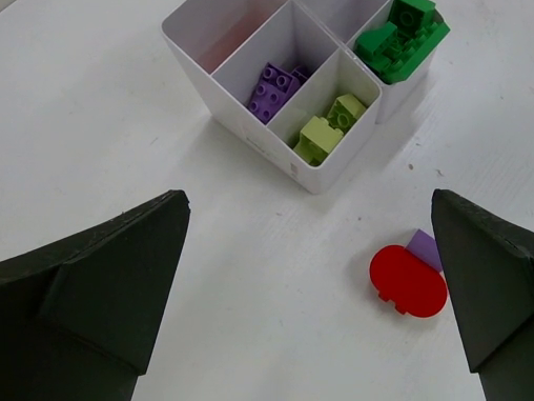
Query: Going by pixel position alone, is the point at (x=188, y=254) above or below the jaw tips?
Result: In the photo, the point at (x=188, y=254) is below the jaw tips.
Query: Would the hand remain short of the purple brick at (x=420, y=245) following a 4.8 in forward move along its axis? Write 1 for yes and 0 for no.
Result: 0
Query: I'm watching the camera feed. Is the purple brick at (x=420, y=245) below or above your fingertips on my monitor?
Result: The purple brick at (x=420, y=245) appears below the fingertips in the picture.
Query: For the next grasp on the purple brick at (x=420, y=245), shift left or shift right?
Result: Easy: right.
